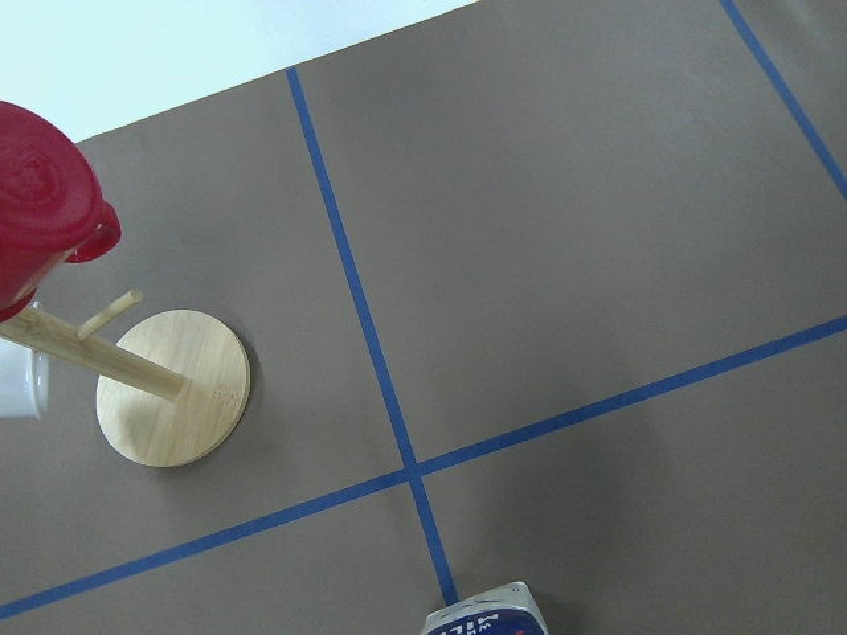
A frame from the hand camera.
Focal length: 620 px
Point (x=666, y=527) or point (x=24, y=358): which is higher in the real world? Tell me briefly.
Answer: The one that's higher is point (x=24, y=358).
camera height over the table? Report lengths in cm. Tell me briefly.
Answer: The lens's height over the table is 47.2 cm.
